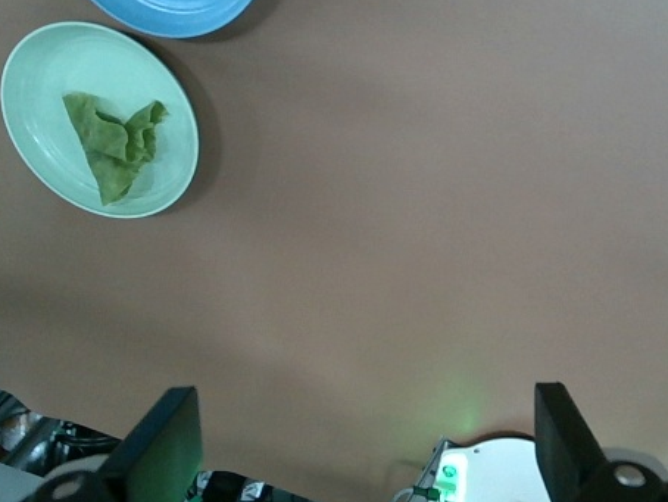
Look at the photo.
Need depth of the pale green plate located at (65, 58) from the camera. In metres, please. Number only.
0.544
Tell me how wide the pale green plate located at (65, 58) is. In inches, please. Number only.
7.8
